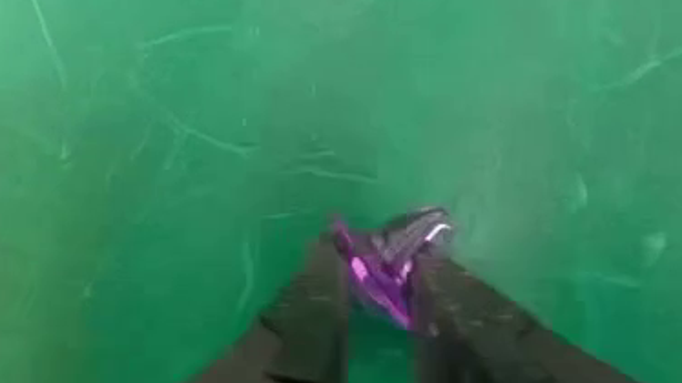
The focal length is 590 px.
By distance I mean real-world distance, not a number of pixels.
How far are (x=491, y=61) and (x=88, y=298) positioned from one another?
8.4cm

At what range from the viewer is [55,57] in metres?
0.10

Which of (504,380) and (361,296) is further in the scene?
(361,296)

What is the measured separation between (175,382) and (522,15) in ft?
0.30

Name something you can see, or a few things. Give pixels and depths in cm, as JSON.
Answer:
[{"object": "purple trinket", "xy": [372, 267], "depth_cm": 10.6}]

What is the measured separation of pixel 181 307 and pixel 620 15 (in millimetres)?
96

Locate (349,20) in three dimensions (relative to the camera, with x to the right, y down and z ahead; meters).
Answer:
(0.001, -0.031, 0.107)

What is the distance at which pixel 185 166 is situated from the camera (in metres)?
0.10

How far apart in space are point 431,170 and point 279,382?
56mm

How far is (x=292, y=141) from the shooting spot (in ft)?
0.35

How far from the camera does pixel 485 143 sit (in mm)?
107

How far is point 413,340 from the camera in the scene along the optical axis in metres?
0.11

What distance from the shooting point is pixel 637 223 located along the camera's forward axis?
0.352 feet

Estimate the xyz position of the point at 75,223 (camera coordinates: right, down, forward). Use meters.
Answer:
(-0.048, 0.006, 0.104)

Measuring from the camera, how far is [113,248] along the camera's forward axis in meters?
0.10

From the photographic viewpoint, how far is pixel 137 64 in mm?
106

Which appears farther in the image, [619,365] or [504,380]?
[619,365]
